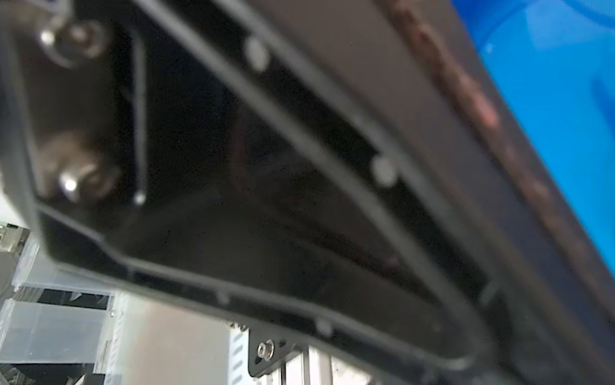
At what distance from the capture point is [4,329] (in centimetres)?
75.3

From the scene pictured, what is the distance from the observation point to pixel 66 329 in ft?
2.618

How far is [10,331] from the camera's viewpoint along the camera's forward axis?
756mm

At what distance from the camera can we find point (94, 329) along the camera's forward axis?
822 mm

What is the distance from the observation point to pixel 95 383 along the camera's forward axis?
0.748 m

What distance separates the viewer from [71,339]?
0.800 metres
